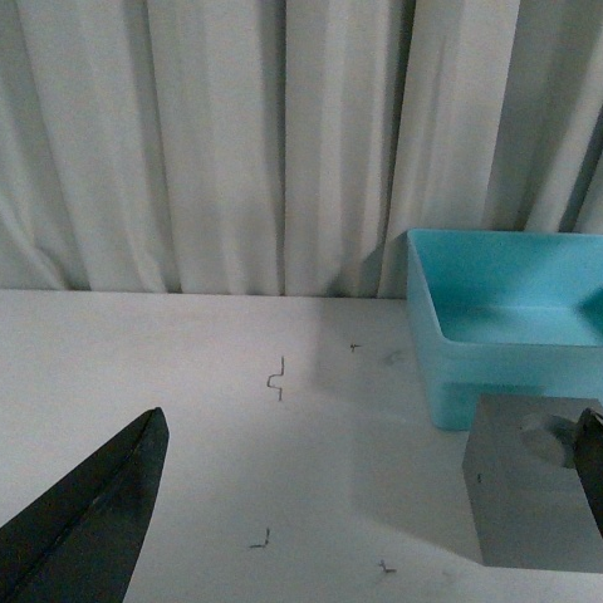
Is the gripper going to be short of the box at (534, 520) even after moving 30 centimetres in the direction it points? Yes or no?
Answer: No.
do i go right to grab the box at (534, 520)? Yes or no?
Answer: Yes.
